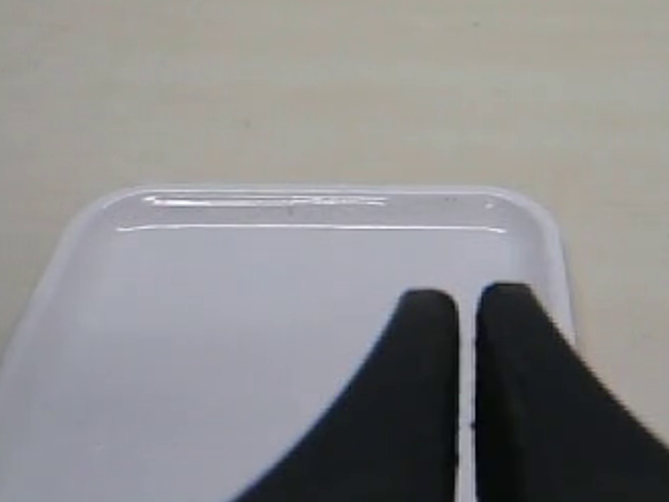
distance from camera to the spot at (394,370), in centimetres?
9.5 centimetres

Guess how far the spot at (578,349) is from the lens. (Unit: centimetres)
37.5 centimetres

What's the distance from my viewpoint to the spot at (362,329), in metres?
0.392 metres

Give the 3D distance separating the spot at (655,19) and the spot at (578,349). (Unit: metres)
0.263 metres

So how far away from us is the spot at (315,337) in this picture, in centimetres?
39.0 centimetres

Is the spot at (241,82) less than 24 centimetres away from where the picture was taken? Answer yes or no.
No

